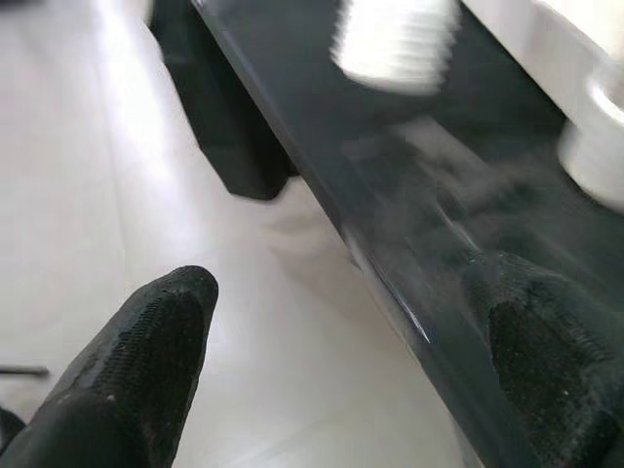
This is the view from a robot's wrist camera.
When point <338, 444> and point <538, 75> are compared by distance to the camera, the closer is point <538, 75>.
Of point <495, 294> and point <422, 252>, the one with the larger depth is point <422, 252>.
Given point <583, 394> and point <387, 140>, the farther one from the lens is point <387, 140>.
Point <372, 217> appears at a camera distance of 21.8 cm.
